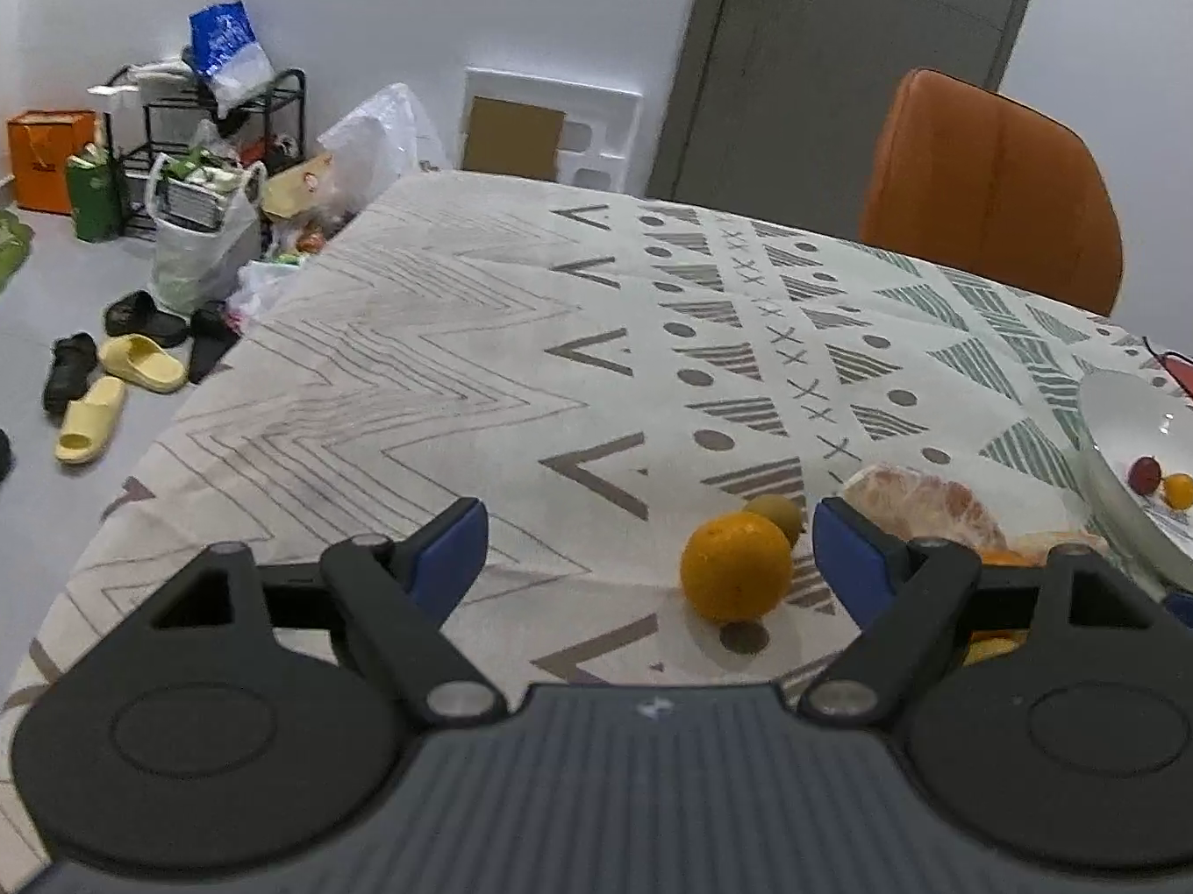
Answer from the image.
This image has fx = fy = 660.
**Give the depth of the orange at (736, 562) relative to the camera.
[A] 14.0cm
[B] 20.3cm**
B

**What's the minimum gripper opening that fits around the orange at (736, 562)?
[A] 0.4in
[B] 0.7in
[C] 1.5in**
C

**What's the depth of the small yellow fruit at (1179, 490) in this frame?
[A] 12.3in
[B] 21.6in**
A

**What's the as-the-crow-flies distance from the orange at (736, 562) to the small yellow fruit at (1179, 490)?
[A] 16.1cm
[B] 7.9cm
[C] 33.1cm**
C

